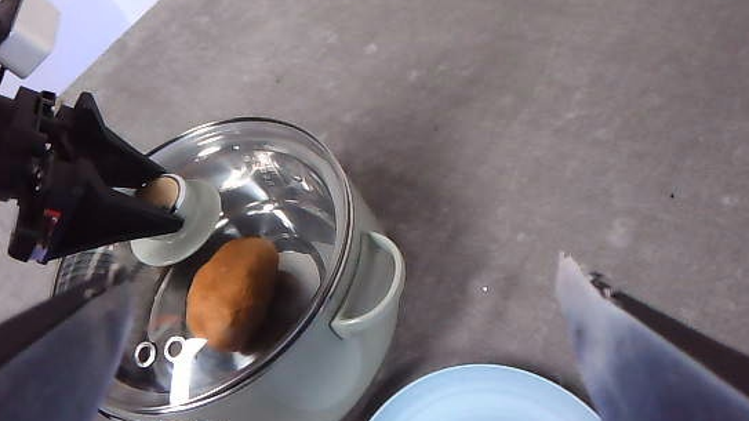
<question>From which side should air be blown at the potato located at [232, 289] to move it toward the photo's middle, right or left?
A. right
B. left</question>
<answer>B. left</answer>
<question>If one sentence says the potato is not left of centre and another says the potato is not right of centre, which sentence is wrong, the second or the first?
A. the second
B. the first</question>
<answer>B. the first</answer>
